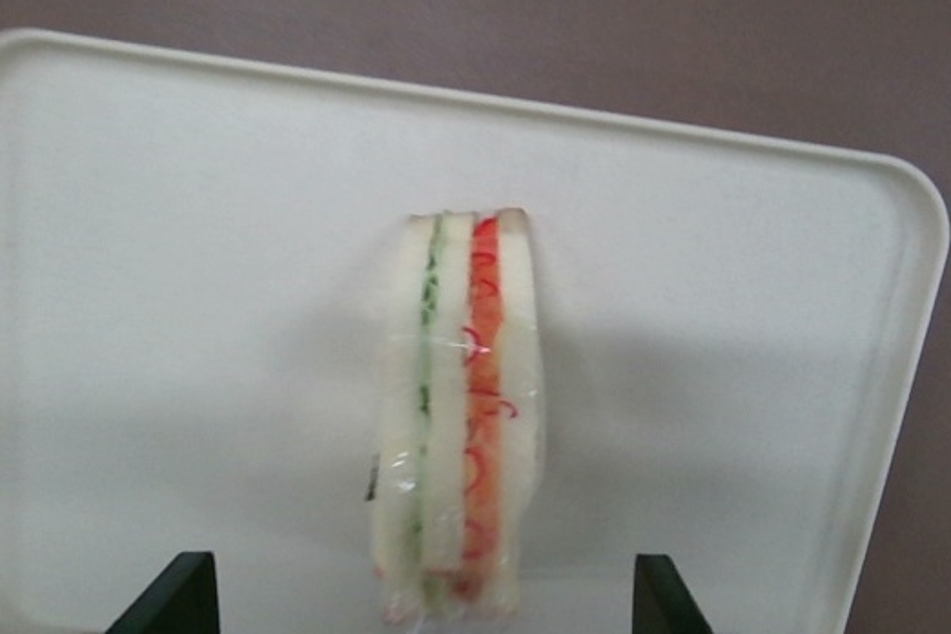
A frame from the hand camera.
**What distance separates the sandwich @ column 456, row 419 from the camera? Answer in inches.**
It's about 8.7 inches away.

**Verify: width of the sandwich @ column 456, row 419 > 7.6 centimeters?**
No.

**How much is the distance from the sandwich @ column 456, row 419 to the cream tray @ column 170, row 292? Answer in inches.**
Close to 5.5 inches.

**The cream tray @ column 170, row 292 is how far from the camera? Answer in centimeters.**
It's 28.2 centimeters away.

